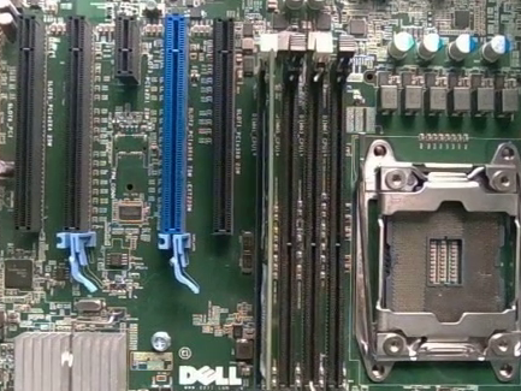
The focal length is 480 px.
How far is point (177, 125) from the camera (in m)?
0.196
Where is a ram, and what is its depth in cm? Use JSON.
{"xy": [267, 205], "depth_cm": 19.8}
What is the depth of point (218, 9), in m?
0.205
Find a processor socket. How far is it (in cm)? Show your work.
Pixel: (445, 259)
Endpoints: (443, 165), (443, 360)
Span in the image = 360 - 165 = 195 px
Actual span: about 8.3 cm
Depth = focal length * actual span / span in the image = 480 * 8.3 / 195 = 20.4 cm
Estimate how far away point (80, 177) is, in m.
0.194
